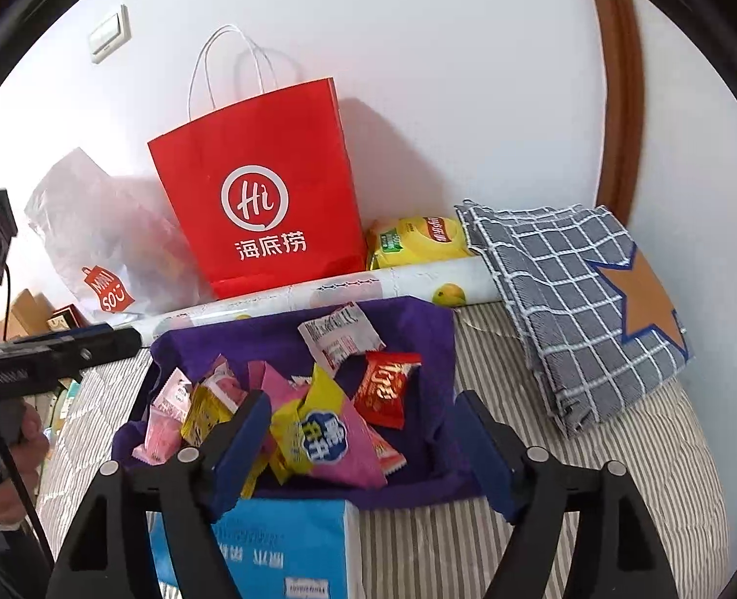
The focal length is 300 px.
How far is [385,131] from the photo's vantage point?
1.250 ft

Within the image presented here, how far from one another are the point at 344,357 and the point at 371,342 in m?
0.035

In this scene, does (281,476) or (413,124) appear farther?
(413,124)

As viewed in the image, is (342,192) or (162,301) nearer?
(342,192)

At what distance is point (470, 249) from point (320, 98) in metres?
0.272

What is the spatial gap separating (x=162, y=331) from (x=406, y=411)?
13.36 inches

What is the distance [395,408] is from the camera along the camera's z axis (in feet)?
0.813

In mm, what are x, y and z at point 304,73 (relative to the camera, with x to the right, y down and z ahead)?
(-85, -310, 317)

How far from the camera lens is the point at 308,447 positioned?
7.17 inches

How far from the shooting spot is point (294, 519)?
147mm

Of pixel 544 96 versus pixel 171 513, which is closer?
pixel 171 513

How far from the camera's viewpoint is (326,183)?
30.9 cm

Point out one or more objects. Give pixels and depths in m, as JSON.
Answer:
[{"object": "blue box", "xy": [270, 548], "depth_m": 0.130}, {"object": "pink-and-yellow bag", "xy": [334, 440], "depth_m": 0.188}]

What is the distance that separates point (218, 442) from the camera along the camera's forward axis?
7.4cm

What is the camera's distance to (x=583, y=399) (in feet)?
0.674

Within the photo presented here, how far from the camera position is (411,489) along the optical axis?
6.92 inches

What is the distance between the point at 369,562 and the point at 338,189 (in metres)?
0.354

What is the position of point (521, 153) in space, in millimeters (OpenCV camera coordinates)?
(245, -236, 396)
